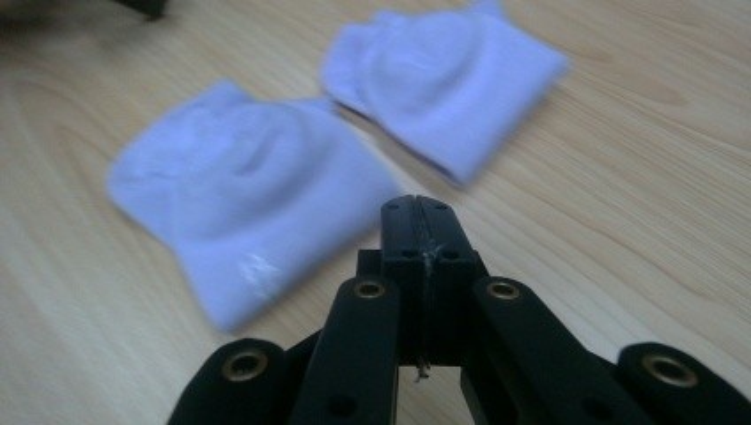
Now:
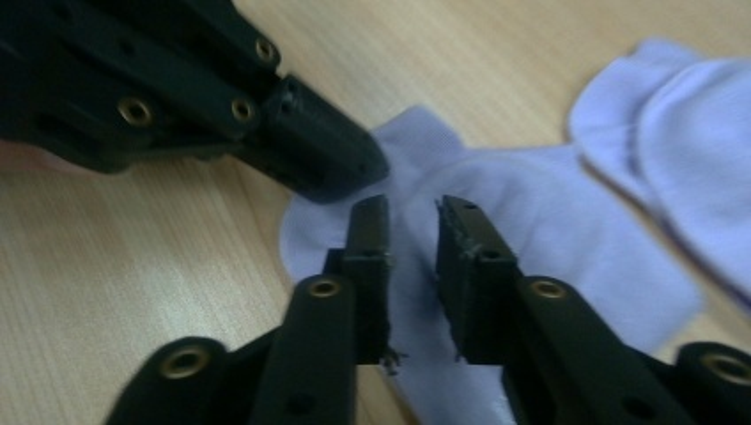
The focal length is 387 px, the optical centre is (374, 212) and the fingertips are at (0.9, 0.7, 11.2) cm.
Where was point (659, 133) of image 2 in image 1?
[370, 67]
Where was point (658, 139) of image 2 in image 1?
[369, 70]
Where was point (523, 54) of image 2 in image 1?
[292, 34]
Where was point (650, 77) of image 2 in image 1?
[371, 33]
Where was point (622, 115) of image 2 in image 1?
[352, 61]
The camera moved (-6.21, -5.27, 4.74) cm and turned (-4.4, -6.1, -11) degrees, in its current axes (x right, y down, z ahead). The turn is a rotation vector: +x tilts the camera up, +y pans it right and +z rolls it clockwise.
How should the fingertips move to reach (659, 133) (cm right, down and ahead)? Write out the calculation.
Match in image 1: (370, 67)
Lens distortion: small
Corrected for the turn = (370, 67) rotated by (4.4, 6.1, 11) degrees = (444, 37)
Parallax in x = 444 - 659 = -215 px
Pixels from centre = 444 - 374 = 70 px
Depth = (focal length · move right - pixels from centre · move ahead) / parallax = (387 · (-6.21) - 70 · 4.74) / (-215) = (-2403.27 - 331.8) / (-215) = -2735.07 / (-215) = 12.7 cm
Right of the camera = (x - centre x) · depth / focal length = (659 - 374) · 12.7 / 387 = 9.4 cm
Down from the camera = (y - centre y) · depth / focal length = (133 - 212) · 12.7 / 387 = -2.6 cm
From the fingertips = (right, down, depth) - fingertips = (9.4, -2.6, 12.7) - (0.9, 0.7, 11.2) = (8.5, -3.3, 1.5) cm
Between the fingers? no
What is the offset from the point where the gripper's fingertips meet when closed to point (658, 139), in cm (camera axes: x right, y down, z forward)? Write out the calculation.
Match in image 1: (369, 70)
Lens distortion: small
Corrected for the turn = (369, 70) rotated by (4.4, 6.1, 11) degrees = (442, 40)
Parallax in x = 442 - 658 = -216 px
Pixels from centre = 442 - 374 = 68 px
Depth = (focal length · move right - pixels from centre · move ahead) / parallax = (387 · (-6.21) - 68 · 4.74) / (-216) = (-2403.27 - 322.32) / (-216) = -2725.59 / (-216) = 12.6 cm
Right of the camera = (x - centre x) · depth / focal length = (658 - 374) · 12.6 / 387 = 9.2 cm
Down from the camera = (y - centre y) · depth / focal length = (139 - 212) · 12.6 / 387 = -2.4 cm
From the fingertips = (right, down, depth) - fingertips = (9.2, -2.4, 12.6) - (0.9, 0.7, 11.2) = (8.3, -3.1, 1.4) cm
Between the fingers? no
